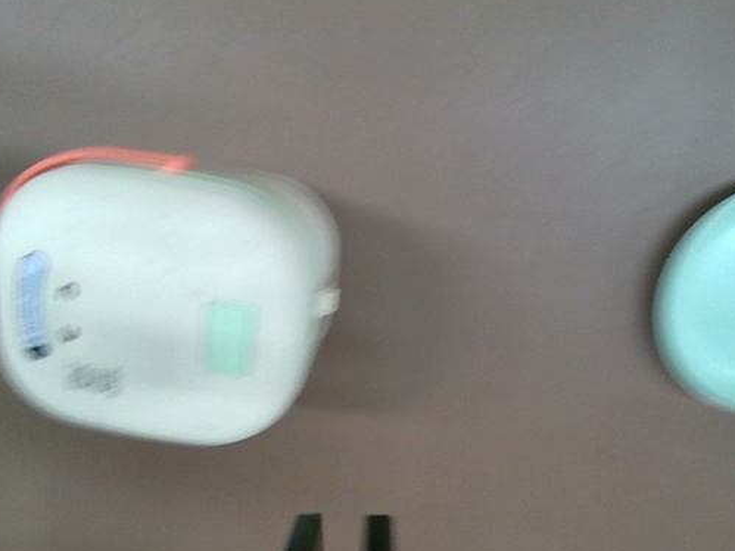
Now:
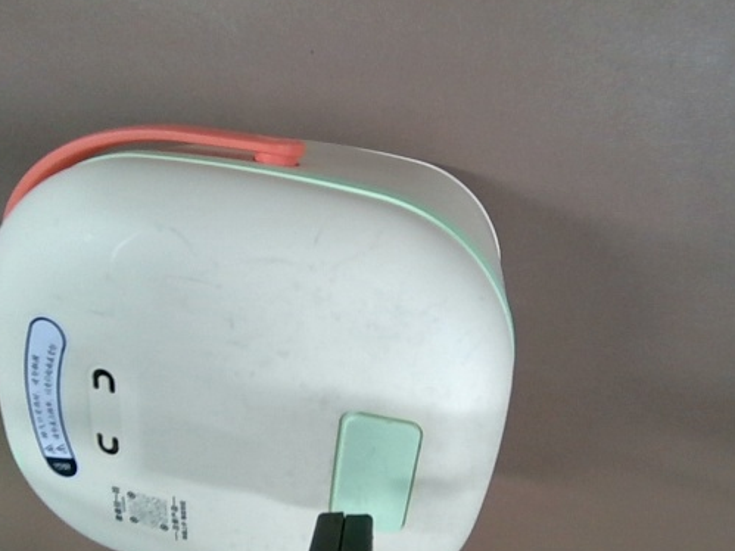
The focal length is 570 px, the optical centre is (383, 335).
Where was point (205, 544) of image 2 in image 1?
[130, 397]
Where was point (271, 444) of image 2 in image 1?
[170, 323]
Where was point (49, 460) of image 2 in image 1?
[30, 349]
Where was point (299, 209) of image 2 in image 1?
[183, 190]
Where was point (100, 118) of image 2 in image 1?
[57, 154]
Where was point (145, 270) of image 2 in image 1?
[97, 222]
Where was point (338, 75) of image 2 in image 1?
[224, 127]
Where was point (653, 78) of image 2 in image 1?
[421, 130]
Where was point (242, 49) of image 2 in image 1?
[159, 109]
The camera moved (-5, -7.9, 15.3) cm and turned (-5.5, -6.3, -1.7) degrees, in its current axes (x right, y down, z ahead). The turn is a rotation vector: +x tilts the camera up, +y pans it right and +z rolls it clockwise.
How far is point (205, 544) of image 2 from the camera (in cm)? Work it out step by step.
Match in image 1: (130, 397)
Lens distortion: small
Without the rotation = (130, 397) rotated by (5.5, 6.3, 1.7) degrees = (202, 334)
Disparity in y = 334 − 544 = -210 px
Pixels from centre = 334 − 335 = -1 px
Depth = (focal length × move down − pixels from centre × move ahead) / disparity = (570 × (-7.9) − (-1) × 15.3) / (-210) = (-4503 − (-15.3)) / (-210) = -4487.7 / (-210) = 21.4 cm
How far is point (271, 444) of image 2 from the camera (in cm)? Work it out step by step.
Match in image 1: (170, 323)
Lens distortion: small
Without the rotation = (170, 323) rotated by (5.5, 6.3, 1.7) degrees = (239, 264)
Disparity in y = 264 − 444 = -180 px
Pixels from centre = 264 − 335 = -71 px
Depth = (focal length × move down − pixels from centre × move ahead) / disparity = (570 × (-7.9) − (-71) × 15.3) / (-180) = (-4503 − (-1086.3)) / (-180) = -3416.7 / (-180) = 19.0 cm
